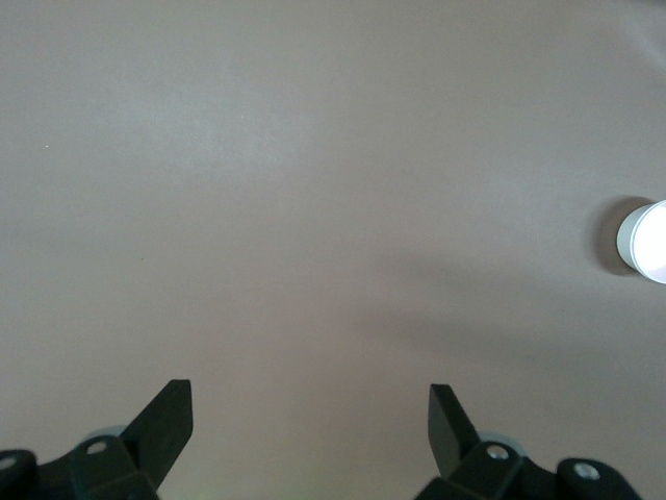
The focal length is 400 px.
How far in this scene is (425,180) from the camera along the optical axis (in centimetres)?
59.1

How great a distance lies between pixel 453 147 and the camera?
0.58m

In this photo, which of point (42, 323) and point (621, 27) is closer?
point (621, 27)

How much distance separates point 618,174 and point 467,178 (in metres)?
0.22

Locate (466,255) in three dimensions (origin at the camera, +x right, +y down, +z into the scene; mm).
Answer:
(196, 2, 607)

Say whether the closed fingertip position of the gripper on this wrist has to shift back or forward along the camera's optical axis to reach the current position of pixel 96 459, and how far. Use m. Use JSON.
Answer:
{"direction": "back", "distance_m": 0.061}

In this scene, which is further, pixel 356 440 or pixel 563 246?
pixel 356 440

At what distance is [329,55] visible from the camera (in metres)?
0.57

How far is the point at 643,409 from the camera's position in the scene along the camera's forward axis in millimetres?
642

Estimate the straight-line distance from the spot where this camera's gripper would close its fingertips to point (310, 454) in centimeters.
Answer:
55.6

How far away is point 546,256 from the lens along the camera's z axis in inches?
23.91

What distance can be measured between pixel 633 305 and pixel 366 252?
1.385ft

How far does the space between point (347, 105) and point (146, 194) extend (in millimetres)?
322

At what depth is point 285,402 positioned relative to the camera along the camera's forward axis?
2.100 ft

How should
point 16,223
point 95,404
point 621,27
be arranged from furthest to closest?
point 95,404 → point 16,223 → point 621,27

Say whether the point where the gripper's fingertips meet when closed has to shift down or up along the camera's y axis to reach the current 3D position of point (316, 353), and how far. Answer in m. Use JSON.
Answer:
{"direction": "down", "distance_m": 0.092}

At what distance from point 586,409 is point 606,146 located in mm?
411

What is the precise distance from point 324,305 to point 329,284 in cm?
3.3

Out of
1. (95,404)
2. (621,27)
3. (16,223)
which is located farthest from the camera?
(95,404)

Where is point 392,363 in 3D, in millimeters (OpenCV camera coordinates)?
(88, 170, 631)

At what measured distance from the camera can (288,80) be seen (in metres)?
0.57

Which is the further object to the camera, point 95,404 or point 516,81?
point 95,404

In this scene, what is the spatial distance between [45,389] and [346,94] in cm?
65.4

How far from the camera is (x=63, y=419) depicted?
0.64m

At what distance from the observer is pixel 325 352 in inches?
24.73

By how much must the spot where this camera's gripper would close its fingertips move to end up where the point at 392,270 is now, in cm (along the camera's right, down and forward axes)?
(9.6, -3.8, 44.6)

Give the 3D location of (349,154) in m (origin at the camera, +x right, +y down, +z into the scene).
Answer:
(0.019, -0.145, 0.585)
